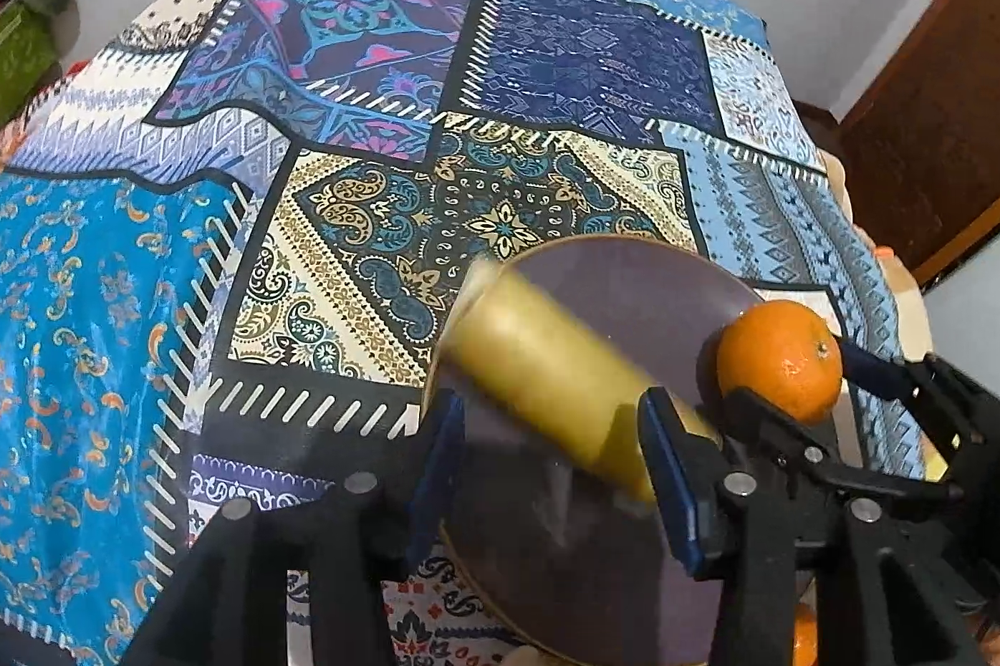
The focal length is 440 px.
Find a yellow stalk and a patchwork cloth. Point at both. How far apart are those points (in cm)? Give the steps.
Yellow stalk: at (546, 377), depth ≈ 13.3 cm
Patchwork cloth: at (195, 254), depth ≈ 13.8 cm
Difference in the image plane ≈ 15.2 cm
Depth difference = 13.8 − 13.3 = 0.5 cm
Straight-line distance = √(difference in the image plane² + depth difference²) = √(15.2² + 0.5²) = 15.2 cm
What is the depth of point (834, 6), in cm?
119.2
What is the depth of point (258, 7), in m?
0.20
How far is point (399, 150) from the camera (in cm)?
22.3
